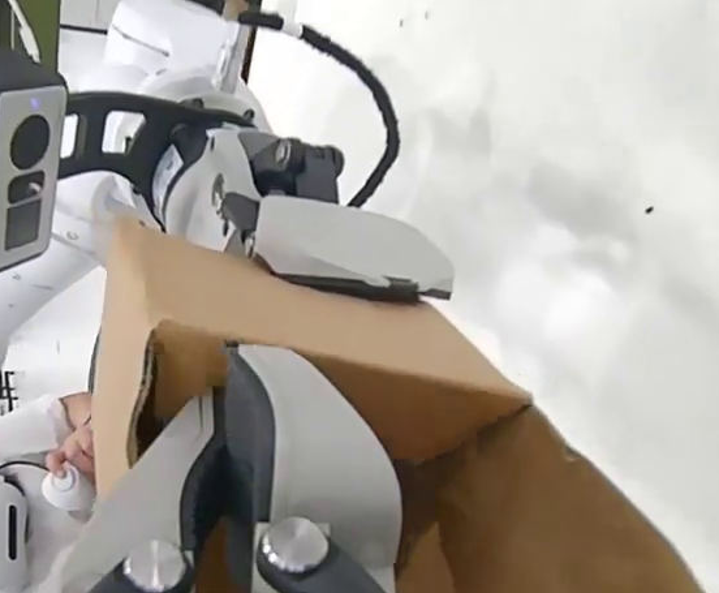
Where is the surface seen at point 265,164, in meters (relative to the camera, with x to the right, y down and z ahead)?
(-0.034, -0.045, 0.221)

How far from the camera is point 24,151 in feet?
0.623

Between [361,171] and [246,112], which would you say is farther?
[361,171]

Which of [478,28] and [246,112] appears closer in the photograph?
[246,112]

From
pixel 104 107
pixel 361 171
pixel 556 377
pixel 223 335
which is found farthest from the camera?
pixel 361 171

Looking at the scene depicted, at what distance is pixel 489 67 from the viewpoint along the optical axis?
1.175ft

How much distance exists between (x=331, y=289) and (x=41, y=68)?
12.1cm

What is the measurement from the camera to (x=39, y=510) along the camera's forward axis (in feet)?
2.429

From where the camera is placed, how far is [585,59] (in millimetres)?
310

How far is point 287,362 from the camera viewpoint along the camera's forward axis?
0.366 feet

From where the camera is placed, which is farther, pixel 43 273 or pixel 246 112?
pixel 43 273

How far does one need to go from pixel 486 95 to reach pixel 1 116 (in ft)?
0.839

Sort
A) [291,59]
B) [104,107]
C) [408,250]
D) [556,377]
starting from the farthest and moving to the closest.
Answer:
[291,59] > [556,377] > [104,107] > [408,250]

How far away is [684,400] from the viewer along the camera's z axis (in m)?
0.271

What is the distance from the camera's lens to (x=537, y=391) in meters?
0.333

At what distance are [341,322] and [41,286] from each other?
0.318 meters

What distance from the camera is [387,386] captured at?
13.9 centimetres

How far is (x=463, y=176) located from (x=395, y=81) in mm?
90

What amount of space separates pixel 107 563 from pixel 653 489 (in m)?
0.264

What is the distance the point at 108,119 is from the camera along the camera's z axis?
26.4 centimetres

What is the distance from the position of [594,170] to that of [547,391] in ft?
0.352

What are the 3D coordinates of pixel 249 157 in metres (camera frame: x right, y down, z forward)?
(-0.042, -0.051, 0.232)

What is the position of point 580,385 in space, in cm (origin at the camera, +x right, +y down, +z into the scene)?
(10.4, 4.3, 31.3)
